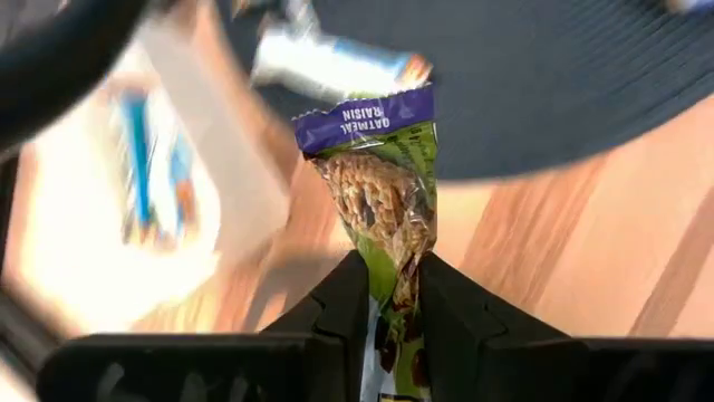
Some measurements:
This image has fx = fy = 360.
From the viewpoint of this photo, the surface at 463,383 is 2.6 inches away.
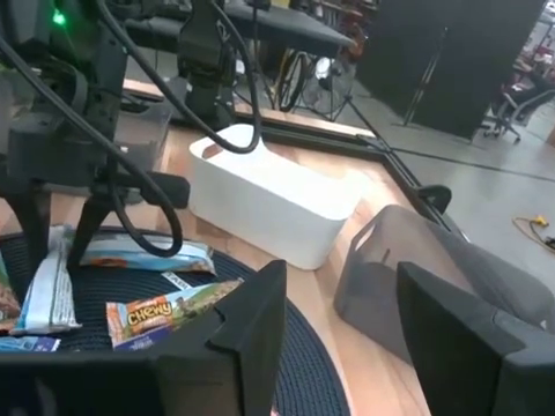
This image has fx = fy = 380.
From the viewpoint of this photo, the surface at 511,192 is 126.9 inches away.
